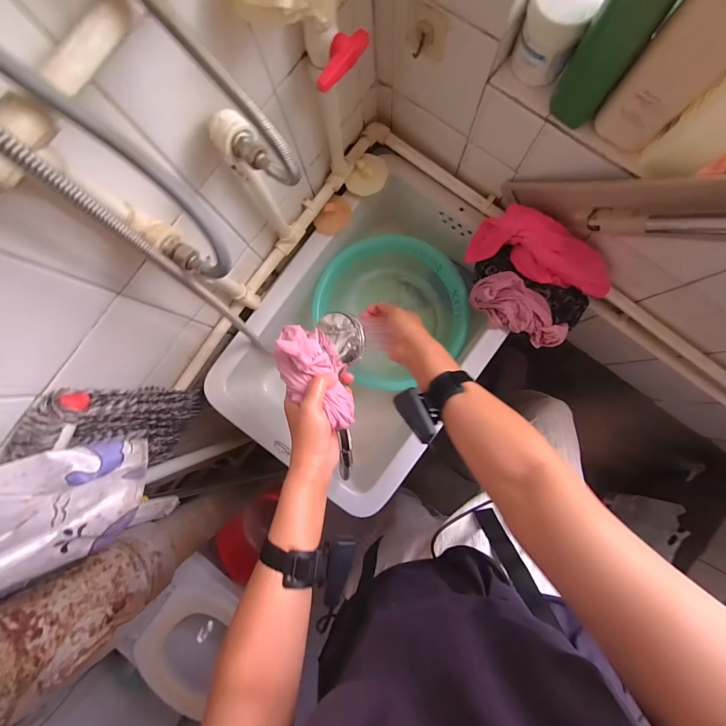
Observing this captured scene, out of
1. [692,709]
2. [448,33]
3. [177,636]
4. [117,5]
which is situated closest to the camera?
[692,709]

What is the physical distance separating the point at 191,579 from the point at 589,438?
1327 millimetres

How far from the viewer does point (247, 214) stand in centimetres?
50.9

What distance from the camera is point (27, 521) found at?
0.357 meters

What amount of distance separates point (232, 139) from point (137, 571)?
2.016 ft

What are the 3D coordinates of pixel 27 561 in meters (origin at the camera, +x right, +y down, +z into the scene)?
(-0.307, 0.182, 0.310)

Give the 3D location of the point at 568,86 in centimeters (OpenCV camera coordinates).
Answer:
(23.6, -31.8, 38.7)

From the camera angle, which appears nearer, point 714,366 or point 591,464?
point 714,366

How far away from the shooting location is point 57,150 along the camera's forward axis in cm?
24.6

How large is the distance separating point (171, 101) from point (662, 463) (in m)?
1.258

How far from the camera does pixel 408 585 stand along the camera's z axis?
439 millimetres

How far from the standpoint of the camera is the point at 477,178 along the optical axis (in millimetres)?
614

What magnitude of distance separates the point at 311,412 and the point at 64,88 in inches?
12.78

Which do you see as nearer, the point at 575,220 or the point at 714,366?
the point at 575,220

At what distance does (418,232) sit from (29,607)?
83.1 centimetres

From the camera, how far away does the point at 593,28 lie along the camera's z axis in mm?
339

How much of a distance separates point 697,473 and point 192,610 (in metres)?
1.477

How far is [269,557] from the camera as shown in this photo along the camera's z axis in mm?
361

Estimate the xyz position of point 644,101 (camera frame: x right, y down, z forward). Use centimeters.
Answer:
(29.5, -27.4, 35.4)

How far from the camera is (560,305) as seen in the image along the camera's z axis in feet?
1.917

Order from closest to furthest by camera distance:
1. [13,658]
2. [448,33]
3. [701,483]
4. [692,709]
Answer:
[692,709] → [13,658] → [448,33] → [701,483]

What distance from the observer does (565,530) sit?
0.890 ft

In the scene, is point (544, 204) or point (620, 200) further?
point (544, 204)
